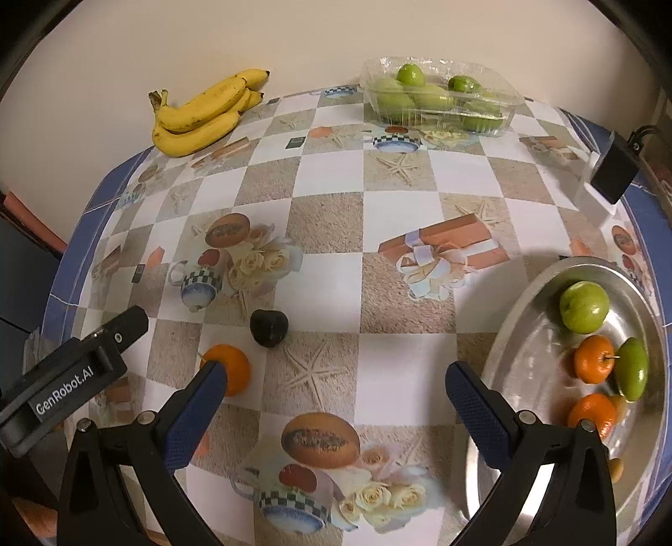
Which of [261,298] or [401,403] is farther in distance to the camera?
[261,298]

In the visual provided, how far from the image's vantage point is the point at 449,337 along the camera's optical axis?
0.512 ft

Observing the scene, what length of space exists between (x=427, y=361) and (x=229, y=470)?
0.16m

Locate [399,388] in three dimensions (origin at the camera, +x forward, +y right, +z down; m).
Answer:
(0.151, 0.041, 0.063)

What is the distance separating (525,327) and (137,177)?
590mm

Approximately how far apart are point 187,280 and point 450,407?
0.24m

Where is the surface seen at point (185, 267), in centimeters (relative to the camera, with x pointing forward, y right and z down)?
(22.4, -14.8, -2.1)

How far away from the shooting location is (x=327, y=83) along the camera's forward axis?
31.4cm

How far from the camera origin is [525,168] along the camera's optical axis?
0.641 feet

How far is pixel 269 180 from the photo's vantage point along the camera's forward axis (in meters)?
0.24

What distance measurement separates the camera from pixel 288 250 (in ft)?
0.67

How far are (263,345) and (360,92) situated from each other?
36.2cm

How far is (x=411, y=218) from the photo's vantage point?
0.635ft

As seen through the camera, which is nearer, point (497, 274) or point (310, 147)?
point (497, 274)

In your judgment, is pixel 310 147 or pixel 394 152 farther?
pixel 310 147

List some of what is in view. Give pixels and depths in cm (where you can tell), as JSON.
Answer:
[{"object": "steel tray", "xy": [525, 303], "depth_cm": 12.3}, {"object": "black adapter", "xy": [613, 168]}, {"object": "dark plum", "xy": [269, 328], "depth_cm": 16.3}, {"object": "green apple", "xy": [584, 307]}, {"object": "green mango", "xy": [630, 368]}]

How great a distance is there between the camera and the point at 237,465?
0.478 feet

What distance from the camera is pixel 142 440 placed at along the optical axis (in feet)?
0.16
